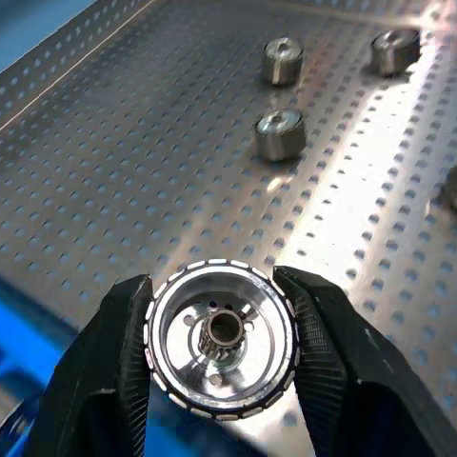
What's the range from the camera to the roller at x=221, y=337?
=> 9.3cm
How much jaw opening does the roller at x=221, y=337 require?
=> 3.6cm
